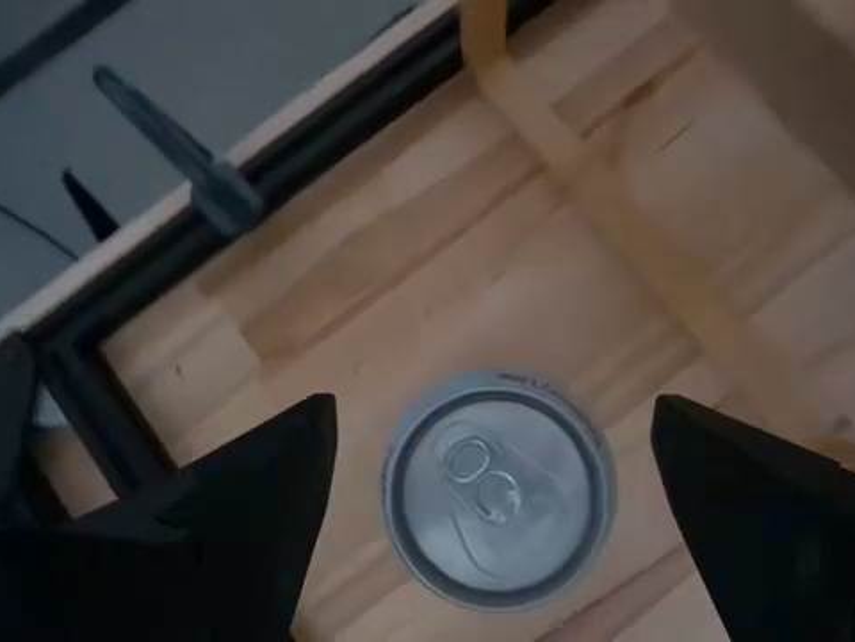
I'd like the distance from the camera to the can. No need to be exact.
5 in
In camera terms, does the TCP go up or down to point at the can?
down
